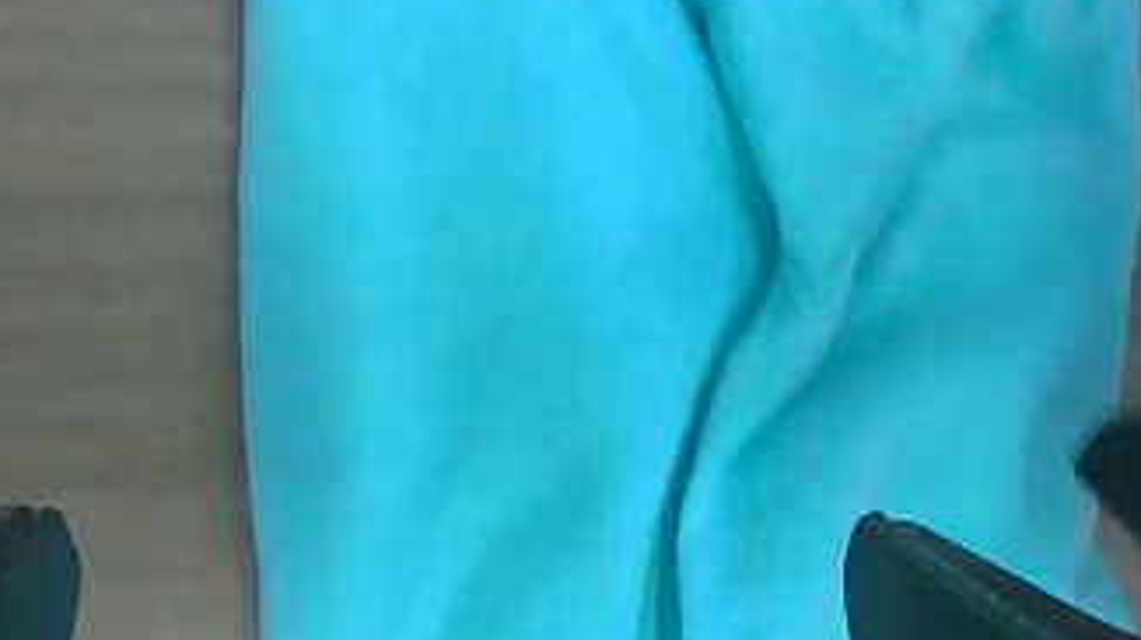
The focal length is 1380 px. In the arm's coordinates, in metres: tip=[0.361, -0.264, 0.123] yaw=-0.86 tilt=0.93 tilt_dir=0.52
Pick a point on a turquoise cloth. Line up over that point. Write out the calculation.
Turquoise cloth: at (691, 187)
Going straight down, the gripper lands at: (329, 497)
Error right in the picture ≈ 0.064 m
Error up in the picture ≈ 0.056 m
Picture right, in the arm's axes = (cos(yaw), sin(yaw)) = (cos(-0.86), sin(-0.86)) = (0.652, -0.758)
Picture up, in the arm's axes = (-sin(yaw), cos(yaw)) = (0.758, 0.652)
Move = error right * picture right + error up * picture up = 0.064 * (0.652, -0.758) + 0.056 * (0.758, 0.652) = (0.084, -0.012) m
New position = tip + move = (0.361, -0.264) + (0.084, -0.012) = (0.445, -0.276) m
Length of the move = sqrt(0.084^2 + (-0.012)^2) = 0.085 m
Lined up already (within 0.02 m)? 0.085 >= 0.02, so no
